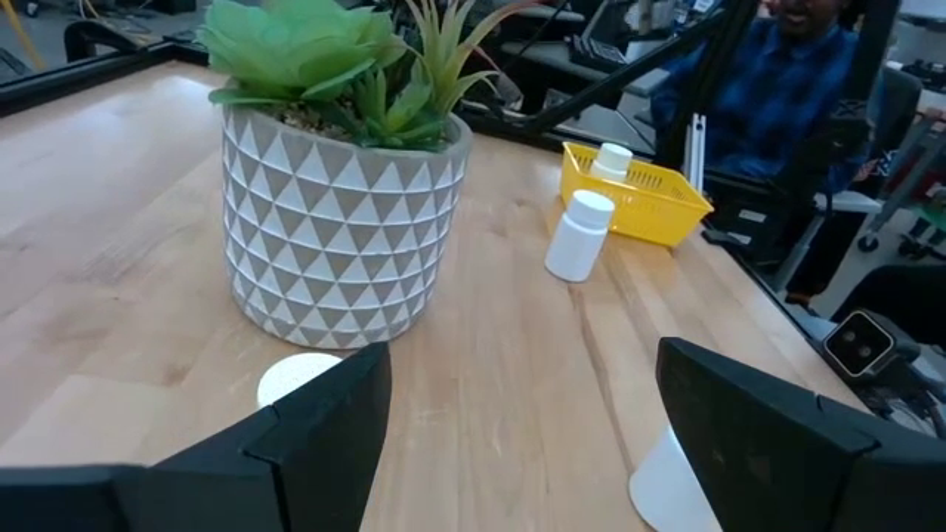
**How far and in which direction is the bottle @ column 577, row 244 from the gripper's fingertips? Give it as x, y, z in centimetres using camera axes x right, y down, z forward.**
(7.2, -4.1, 28.5)

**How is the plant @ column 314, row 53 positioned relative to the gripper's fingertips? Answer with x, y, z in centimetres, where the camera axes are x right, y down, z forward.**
(-8.2, -11.5, 10.0)

